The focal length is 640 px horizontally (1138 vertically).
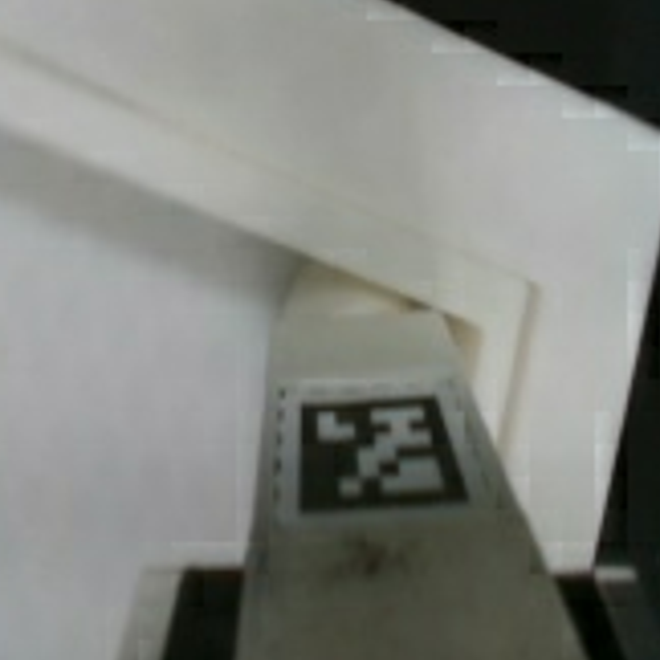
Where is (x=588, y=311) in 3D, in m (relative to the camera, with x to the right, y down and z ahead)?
(0.047, -0.002, 0.116)

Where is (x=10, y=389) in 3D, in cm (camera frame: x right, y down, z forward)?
(-6.9, 0.7, 14.1)

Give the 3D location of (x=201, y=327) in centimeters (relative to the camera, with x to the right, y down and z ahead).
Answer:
(-2.8, 0.0, 14.1)

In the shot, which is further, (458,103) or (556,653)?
(458,103)

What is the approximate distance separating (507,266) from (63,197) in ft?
0.29

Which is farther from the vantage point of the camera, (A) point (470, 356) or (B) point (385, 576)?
(A) point (470, 356)

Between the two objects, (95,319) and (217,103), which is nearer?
(217,103)

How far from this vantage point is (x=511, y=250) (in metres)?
0.11

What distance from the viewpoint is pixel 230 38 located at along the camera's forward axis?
0.345 ft

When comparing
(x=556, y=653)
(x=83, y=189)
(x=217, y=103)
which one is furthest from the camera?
(x=83, y=189)

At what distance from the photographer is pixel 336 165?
0.360 ft

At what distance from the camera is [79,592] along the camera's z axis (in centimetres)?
15.1

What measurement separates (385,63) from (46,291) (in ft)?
0.26

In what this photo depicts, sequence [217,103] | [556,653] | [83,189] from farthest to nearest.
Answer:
1. [83,189]
2. [217,103]
3. [556,653]

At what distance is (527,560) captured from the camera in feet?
0.21

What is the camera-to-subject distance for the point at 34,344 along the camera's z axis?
0.14m

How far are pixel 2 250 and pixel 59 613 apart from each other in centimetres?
4.9

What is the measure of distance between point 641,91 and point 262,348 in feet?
0.29

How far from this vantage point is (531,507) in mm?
123

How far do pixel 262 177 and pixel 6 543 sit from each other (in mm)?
83

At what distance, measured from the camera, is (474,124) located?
11.0 centimetres

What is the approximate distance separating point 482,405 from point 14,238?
9.7 cm

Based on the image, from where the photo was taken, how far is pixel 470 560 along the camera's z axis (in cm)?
6.5
